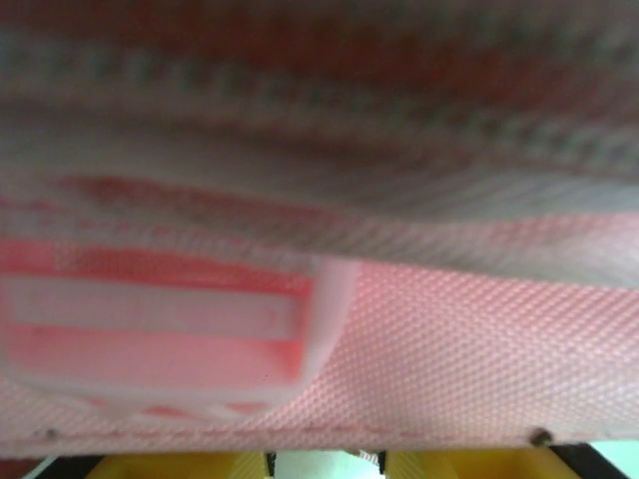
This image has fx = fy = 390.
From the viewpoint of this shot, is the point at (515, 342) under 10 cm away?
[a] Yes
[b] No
a
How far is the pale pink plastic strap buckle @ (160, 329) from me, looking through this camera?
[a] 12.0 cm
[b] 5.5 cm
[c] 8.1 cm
b
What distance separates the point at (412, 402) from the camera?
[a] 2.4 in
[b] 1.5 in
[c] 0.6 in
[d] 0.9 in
a
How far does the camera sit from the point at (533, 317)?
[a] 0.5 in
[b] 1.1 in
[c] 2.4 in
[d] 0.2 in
c
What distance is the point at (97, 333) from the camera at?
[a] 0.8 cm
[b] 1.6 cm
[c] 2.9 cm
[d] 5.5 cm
d
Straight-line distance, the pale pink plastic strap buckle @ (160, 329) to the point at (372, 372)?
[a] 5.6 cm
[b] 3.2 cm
b
